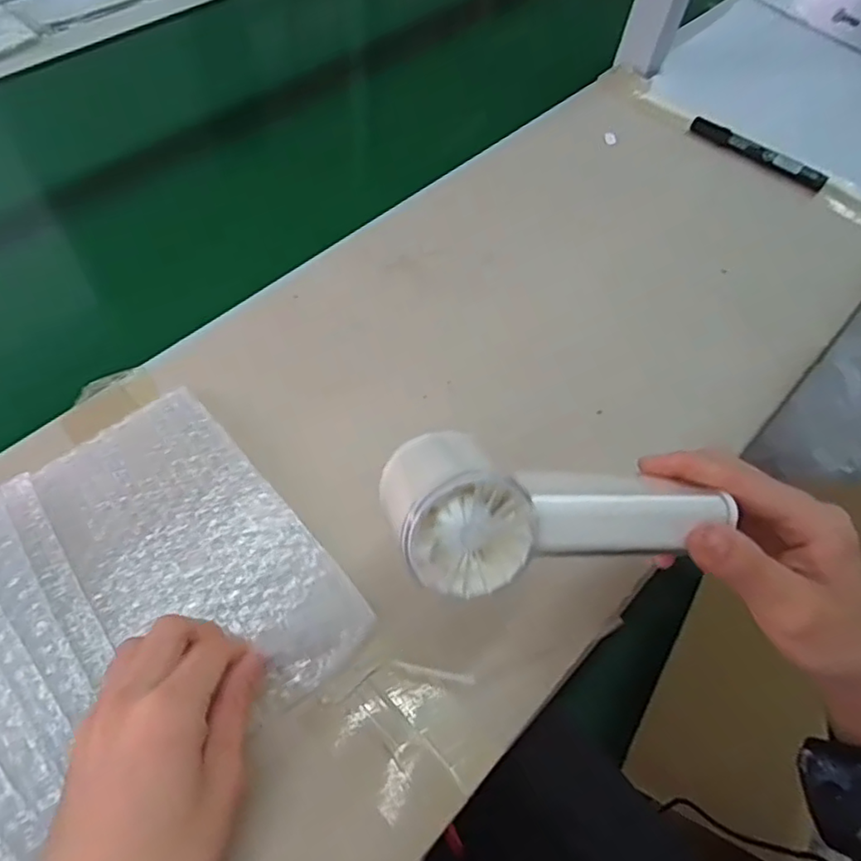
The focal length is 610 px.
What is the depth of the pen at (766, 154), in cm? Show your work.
Opposite edges: (690, 123), (824, 186)
Actual size parallel to the image plane ≈ 14.2 cm
Apparent size = sqrt((824 - 690)^2 + (186 - 123)^2) = 148 px
Depth = focal length * actual size / apparent size = 610 * 14.2 / 148 = 58.5 cm
